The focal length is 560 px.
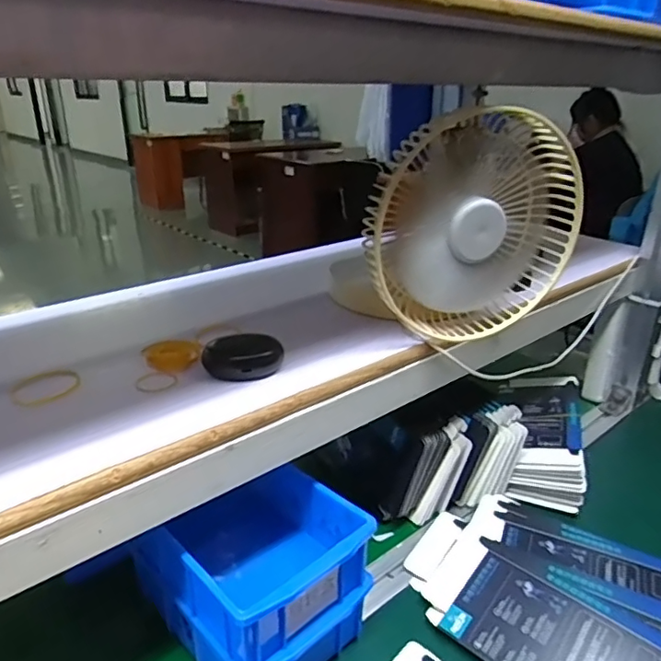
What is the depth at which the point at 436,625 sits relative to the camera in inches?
19.38

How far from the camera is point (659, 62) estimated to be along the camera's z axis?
673 millimetres

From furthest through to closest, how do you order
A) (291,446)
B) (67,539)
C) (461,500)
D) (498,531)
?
(461,500) → (498,531) → (291,446) → (67,539)

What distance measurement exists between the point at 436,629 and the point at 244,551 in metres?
0.182

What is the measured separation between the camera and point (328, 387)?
440 millimetres

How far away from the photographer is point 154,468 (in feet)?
1.161

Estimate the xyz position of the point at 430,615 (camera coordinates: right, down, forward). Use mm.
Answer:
(90, 257, 503)

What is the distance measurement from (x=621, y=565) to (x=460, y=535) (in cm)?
15.3

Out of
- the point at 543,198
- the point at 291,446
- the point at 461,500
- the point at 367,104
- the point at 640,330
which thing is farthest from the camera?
the point at 367,104

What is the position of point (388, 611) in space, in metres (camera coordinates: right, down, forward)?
(0.054, 0.262, 0.520)

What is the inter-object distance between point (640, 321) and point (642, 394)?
146mm

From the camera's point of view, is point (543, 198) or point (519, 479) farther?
point (519, 479)

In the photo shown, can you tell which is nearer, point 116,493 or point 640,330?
point 116,493

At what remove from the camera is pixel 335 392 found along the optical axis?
17.57 inches

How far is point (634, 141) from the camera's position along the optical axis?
224.2cm

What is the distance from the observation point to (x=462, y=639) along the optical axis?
1.578ft

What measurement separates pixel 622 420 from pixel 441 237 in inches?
19.87

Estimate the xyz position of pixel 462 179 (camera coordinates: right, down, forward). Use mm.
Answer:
(117, -134, 495)

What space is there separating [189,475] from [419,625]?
0.860 feet

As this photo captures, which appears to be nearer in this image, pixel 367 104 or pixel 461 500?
pixel 461 500

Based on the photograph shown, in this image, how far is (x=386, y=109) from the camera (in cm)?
92.4

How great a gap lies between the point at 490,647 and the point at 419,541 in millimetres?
141

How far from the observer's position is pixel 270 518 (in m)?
0.536
